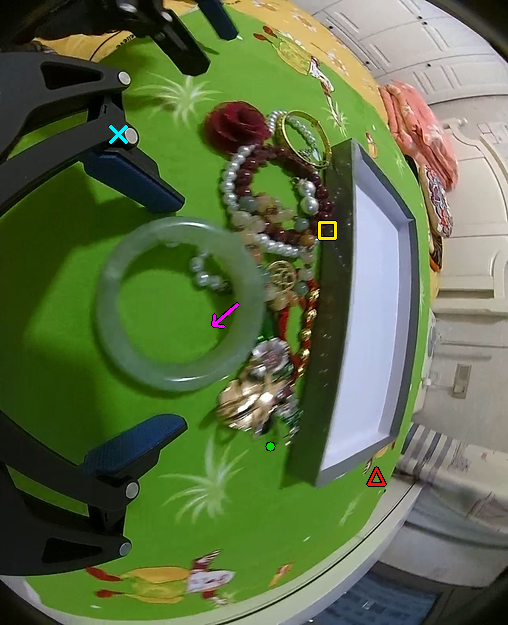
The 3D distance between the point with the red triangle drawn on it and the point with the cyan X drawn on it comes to 48 cm.
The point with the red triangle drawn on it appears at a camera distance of 29 cm.
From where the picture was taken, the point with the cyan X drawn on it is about 5 cm away.
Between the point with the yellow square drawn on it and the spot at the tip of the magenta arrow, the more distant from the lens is the point with the yellow square drawn on it.
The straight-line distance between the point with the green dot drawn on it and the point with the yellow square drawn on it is 17 cm.
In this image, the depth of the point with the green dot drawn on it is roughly 15 cm.
